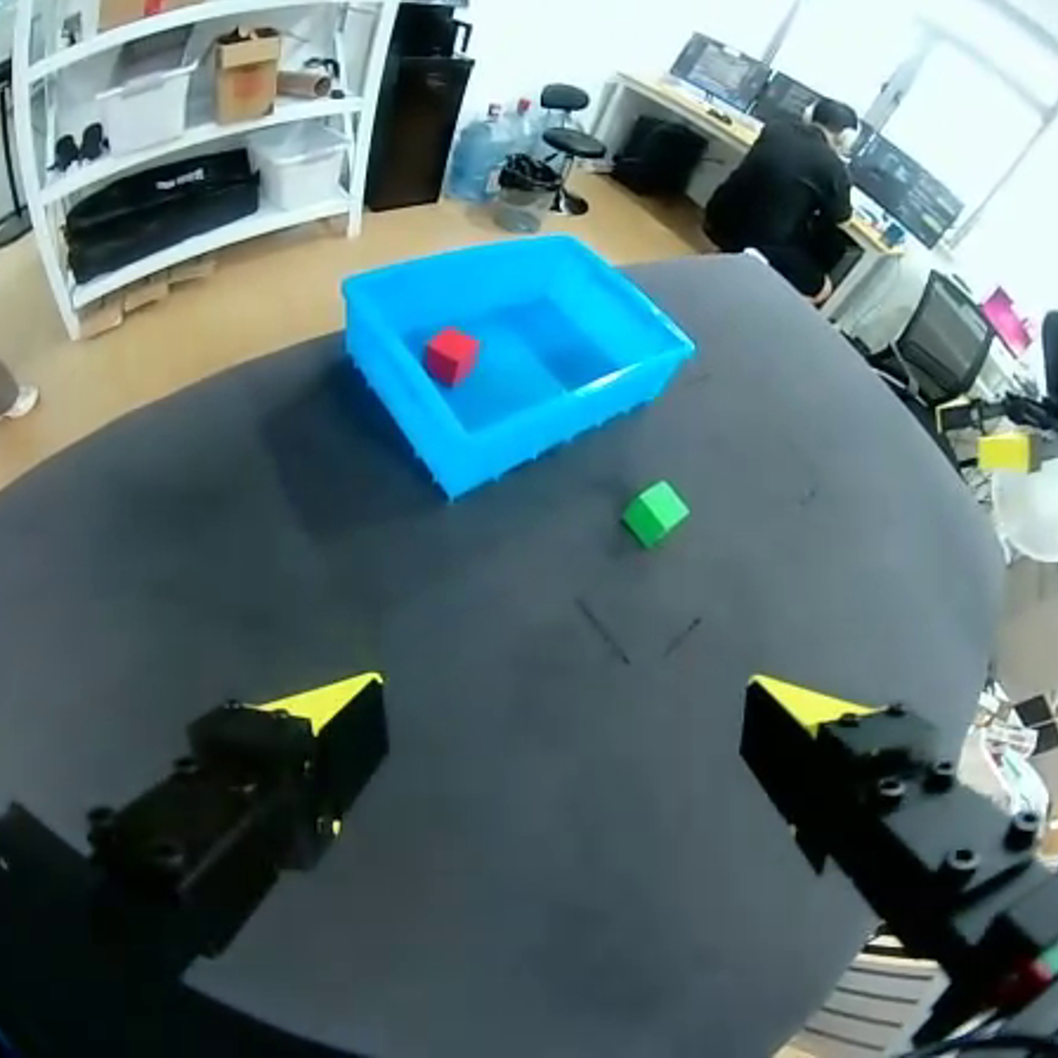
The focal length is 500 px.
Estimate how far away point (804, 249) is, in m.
1.714
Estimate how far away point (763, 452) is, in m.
0.453
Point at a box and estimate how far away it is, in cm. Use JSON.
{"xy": [541, 426], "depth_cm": 30.6}
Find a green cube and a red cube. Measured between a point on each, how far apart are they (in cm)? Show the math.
Green cube: at (657, 513), depth: about 33.2 cm
Red cube: at (452, 355), depth: about 34.1 cm
Offset across the image: about 18.3 cm
Depth offset = 34.1 - 33.2 = 0.9 cm
Straight-line distance = sqrt(offset across the image^2 + depth offset^2) = sqrt(18.3^2 + 0.9^2) = 18.3 cm
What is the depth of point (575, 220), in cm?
201.6
